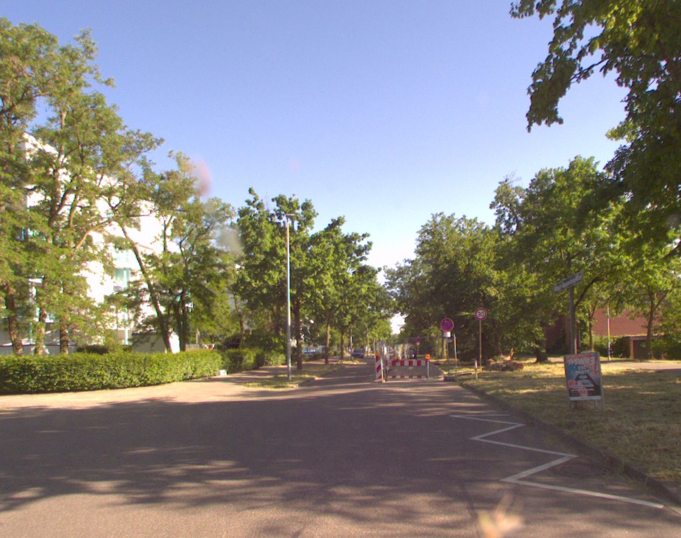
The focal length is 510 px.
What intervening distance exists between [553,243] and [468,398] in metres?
12.5

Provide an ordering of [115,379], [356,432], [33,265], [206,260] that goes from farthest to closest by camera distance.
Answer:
1. [206,260]
2. [33,265]
3. [115,379]
4. [356,432]

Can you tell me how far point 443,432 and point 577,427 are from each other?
2.25 metres

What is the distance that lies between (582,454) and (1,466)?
8685mm

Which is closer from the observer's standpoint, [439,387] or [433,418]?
[433,418]

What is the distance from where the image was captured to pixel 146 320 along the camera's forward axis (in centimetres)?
3841

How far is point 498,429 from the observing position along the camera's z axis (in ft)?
29.0

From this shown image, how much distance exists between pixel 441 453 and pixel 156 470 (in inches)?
158

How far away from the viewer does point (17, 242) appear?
2815 centimetres

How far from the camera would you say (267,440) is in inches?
340

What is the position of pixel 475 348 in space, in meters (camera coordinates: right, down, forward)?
(9.68, 5.60, 35.32)

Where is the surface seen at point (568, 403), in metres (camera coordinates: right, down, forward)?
(5.10, 2.94, 10.69)

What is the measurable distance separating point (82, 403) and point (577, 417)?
16.6 metres

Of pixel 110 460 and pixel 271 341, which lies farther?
pixel 271 341

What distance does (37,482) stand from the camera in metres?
6.53

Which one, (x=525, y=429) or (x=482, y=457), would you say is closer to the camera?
(x=482, y=457)

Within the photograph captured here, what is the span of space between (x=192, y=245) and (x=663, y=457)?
122 feet

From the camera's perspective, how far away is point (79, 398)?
64.7 feet

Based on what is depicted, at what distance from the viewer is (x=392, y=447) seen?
24.6ft

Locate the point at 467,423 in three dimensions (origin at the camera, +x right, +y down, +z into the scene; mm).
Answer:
(2523, 3016, 9558)

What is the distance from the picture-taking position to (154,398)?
61.8ft

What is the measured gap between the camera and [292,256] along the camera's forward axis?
31912 millimetres

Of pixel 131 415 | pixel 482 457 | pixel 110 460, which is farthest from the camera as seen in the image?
pixel 131 415
